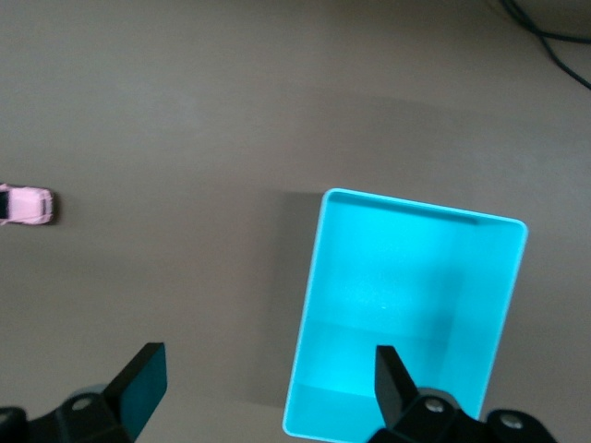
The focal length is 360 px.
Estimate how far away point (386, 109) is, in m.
0.494
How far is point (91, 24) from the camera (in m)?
0.488
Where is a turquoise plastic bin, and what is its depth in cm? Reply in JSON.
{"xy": [416, 277], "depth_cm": 52.3}
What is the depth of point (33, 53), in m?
0.495
